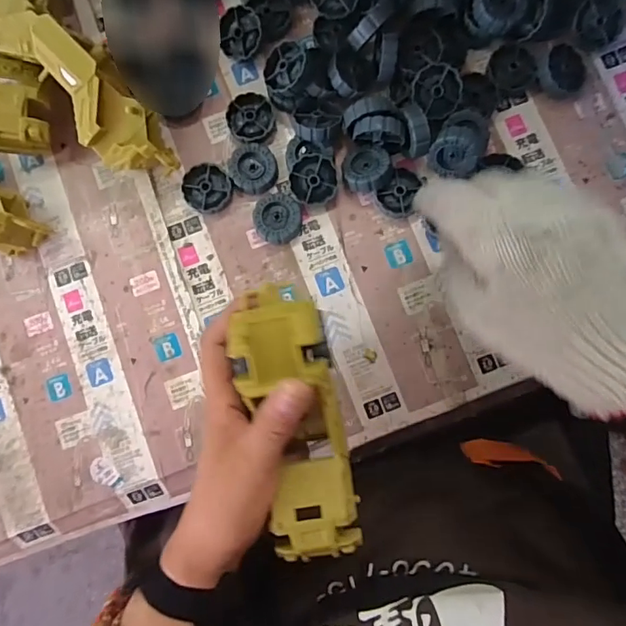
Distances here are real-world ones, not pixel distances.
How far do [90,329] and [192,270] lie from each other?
3.78 inches

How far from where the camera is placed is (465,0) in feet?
1.27

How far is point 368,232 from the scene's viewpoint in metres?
0.39

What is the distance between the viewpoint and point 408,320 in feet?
1.27

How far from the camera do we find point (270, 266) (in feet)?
1.29

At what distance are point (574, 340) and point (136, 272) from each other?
0.32 metres

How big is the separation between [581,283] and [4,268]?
0.42m

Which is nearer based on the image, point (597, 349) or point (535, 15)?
point (597, 349)

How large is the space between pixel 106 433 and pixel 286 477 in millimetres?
174

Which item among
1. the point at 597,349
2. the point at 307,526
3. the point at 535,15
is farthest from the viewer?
the point at 535,15

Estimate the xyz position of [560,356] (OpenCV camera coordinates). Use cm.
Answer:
(13.4, 2.4, 26.6)

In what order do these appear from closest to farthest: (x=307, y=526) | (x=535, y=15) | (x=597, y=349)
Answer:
(x=597, y=349) < (x=307, y=526) < (x=535, y=15)

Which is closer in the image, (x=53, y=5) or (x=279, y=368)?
(x=279, y=368)

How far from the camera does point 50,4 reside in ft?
1.25

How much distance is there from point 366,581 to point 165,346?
228 mm

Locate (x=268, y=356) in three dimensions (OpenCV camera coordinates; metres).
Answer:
(-0.025, 0.025, 0.276)

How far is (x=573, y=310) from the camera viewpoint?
25.4 cm

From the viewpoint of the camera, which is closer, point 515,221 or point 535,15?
point 515,221

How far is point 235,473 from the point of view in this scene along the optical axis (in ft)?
0.92

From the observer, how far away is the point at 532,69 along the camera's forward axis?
391 millimetres

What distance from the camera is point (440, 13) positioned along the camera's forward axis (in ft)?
1.22

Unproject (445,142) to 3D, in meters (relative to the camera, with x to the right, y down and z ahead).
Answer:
(0.098, -0.127, 0.364)

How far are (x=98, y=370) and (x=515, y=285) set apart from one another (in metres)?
0.32
